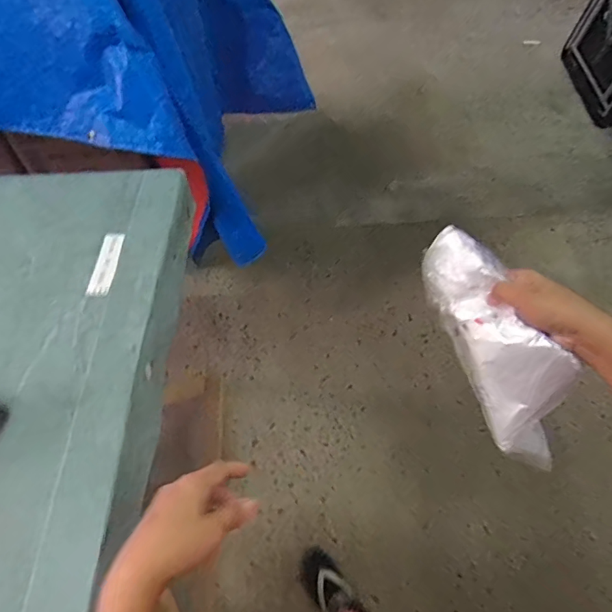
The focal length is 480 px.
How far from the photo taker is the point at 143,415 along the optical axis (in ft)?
1.965

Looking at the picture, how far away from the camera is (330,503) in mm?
1352

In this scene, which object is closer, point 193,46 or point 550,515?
point 550,515

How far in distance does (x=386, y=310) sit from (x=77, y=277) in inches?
45.27

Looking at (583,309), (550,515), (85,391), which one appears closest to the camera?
(583,309)

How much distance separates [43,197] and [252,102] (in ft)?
5.167

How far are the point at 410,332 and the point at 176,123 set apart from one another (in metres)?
0.996

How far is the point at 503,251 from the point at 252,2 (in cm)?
144.3

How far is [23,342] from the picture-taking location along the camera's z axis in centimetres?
63.5

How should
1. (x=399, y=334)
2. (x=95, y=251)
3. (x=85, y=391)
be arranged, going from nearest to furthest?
(x=85, y=391) < (x=95, y=251) < (x=399, y=334)

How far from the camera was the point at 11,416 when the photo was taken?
1.863ft

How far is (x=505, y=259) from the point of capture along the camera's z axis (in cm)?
202.3

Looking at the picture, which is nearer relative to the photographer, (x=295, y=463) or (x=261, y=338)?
(x=295, y=463)

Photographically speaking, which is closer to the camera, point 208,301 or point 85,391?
point 85,391

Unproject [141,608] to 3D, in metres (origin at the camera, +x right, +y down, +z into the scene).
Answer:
(-0.108, 0.199, 0.316)

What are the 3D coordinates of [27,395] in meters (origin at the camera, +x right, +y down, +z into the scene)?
(-0.340, 0.109, 0.586)

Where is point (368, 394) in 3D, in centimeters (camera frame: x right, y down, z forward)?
(19.6, 28.0, 151.7)

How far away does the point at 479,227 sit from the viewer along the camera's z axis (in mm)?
2004

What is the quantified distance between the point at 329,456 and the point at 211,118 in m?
1.538

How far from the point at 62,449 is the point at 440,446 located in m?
1.166

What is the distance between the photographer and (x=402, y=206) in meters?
2.084

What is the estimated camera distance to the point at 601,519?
51.63 inches

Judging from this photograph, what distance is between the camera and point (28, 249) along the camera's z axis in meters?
0.732
